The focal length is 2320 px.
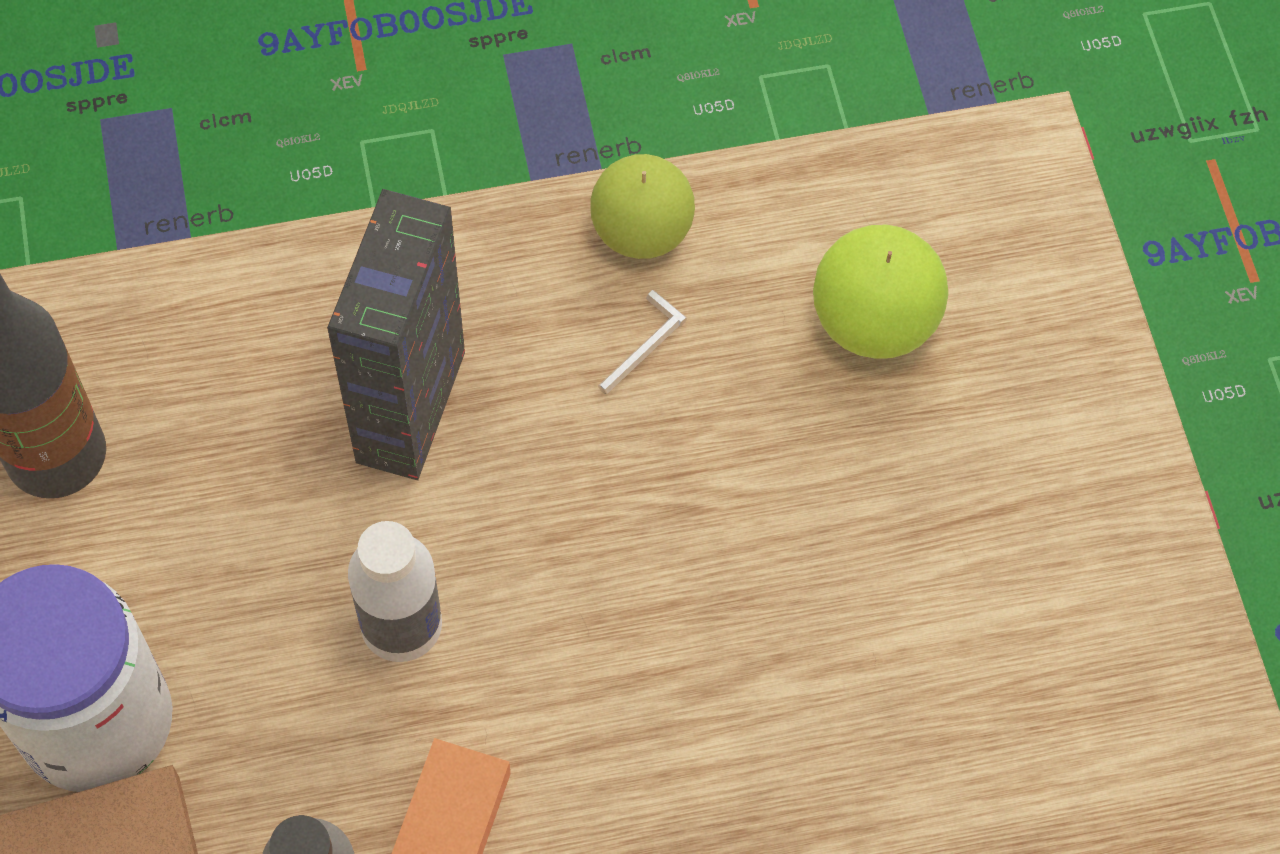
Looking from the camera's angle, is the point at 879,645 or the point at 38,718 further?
the point at 879,645

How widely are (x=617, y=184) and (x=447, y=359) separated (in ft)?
0.49

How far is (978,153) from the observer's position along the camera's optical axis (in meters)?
1.47

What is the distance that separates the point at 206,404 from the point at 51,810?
264 mm

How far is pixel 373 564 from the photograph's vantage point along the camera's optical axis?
1219mm

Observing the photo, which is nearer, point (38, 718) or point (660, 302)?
point (38, 718)

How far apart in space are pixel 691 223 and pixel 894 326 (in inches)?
5.76

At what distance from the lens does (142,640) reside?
3.984 feet

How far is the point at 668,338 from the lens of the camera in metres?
1.41

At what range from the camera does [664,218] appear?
1388 millimetres

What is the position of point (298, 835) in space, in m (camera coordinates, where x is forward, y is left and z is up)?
(1.150, 0.170, -0.203)

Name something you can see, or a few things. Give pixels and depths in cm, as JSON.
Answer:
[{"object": "hex key", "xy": [648, 344], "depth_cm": 140.0}, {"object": "bottle", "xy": [395, 593], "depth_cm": 123.7}]

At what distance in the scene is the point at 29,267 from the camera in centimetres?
142.0

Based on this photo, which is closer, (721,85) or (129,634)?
(129,634)

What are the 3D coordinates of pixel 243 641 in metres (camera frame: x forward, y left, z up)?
(1.321, 0.226, -0.122)

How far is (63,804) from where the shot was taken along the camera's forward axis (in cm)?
125.1

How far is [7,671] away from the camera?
1.17m

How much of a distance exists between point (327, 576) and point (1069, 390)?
18.02 inches
